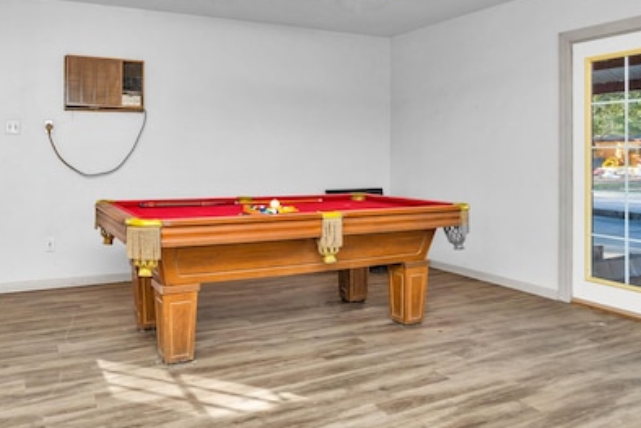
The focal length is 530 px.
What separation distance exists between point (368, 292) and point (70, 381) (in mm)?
2571

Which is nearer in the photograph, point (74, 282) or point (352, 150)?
point (74, 282)

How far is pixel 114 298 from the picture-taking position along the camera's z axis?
4096mm

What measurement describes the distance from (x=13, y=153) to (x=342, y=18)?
327 centimetres

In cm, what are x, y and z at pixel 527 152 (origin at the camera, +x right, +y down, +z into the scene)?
(173, -54, 473)

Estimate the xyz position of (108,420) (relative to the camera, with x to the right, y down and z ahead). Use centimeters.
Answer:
(-91, 88, 223)

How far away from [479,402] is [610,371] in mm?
910

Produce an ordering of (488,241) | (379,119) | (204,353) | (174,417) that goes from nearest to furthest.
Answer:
(174,417) → (204,353) → (488,241) → (379,119)

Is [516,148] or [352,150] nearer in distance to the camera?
[516,148]

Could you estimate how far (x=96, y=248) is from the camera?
4.54 m

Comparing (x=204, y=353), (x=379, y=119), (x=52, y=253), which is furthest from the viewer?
(x=379, y=119)

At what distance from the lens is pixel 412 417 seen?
2420 mm

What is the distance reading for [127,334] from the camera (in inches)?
130

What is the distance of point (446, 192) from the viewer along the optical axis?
553 centimetres

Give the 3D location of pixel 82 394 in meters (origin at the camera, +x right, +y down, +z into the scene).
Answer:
(-1.13, 0.85, 2.45)

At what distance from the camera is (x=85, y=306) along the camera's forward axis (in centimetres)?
384

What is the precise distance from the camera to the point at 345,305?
4129 millimetres

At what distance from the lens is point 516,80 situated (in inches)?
188

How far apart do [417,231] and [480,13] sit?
8.60 feet

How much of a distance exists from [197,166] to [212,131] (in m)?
0.38

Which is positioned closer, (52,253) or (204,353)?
(204,353)

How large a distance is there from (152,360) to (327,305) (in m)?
1.57

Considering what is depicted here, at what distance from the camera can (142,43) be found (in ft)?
15.1
